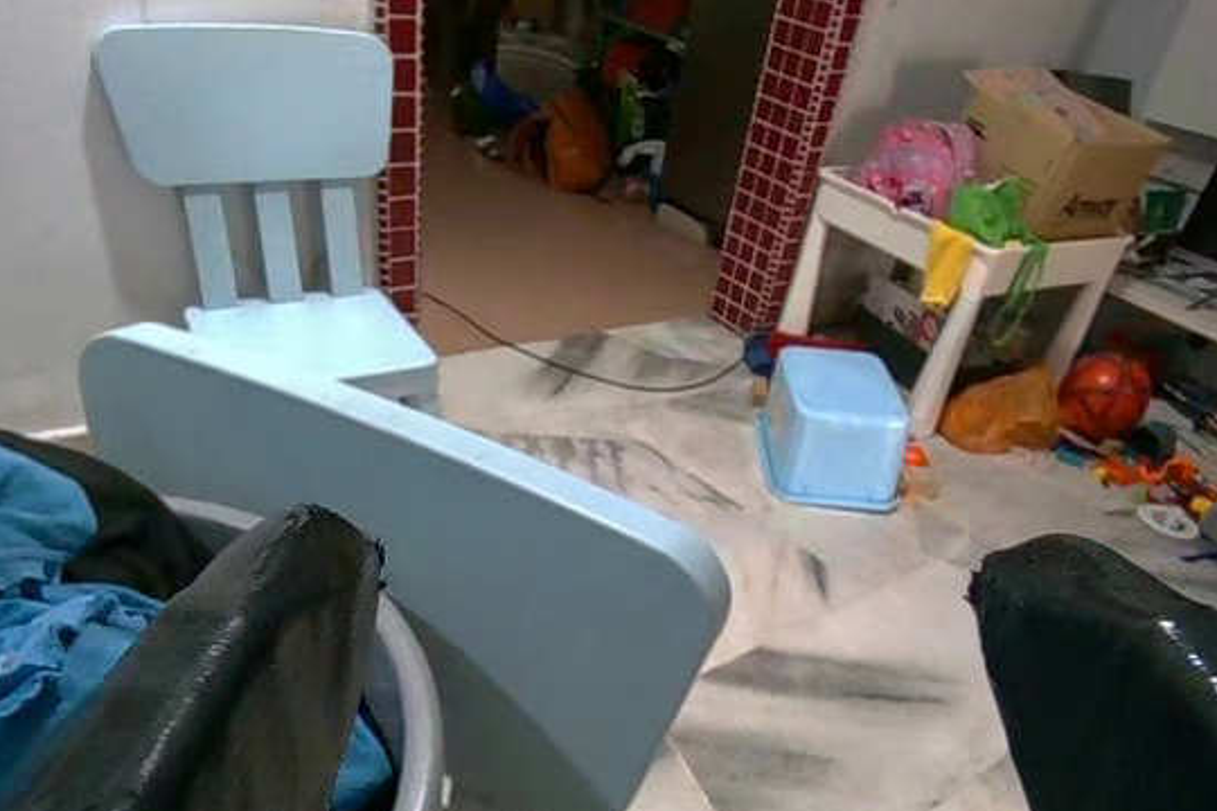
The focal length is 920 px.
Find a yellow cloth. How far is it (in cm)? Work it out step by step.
Pixel: (952, 246)
Edge pixels: (939, 312), (954, 228)
Size in pixels = sqrt((954 - 939)^2 + (312 - 228)^2) = 85 px
Physical size ≈ 15.3 cm
Depth = focal length * physical size / size in pixels = 920 * 15.3 / 85 = 165.6 cm
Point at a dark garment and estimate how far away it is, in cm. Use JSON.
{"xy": [145, 550], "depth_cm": 42.2}
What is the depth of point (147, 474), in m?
0.502
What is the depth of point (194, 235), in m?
1.270
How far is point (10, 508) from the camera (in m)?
0.350
